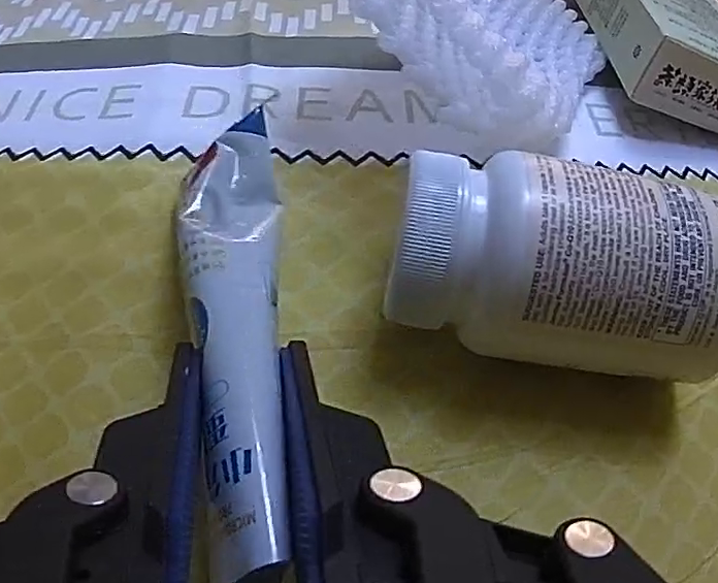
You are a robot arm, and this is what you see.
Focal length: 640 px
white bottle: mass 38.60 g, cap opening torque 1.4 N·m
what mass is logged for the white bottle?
The white bottle's logged mass is 38.60 g.
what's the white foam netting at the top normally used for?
It's normally used to cushion fruit or other fragile items against bumps.
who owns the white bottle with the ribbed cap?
I can't tell who owns it from the photo.
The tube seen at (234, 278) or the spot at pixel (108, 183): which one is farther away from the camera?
the spot at pixel (108, 183)
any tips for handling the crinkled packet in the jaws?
Grip it lightly, since the thin wrapper could crush or tear if squeezed hard.
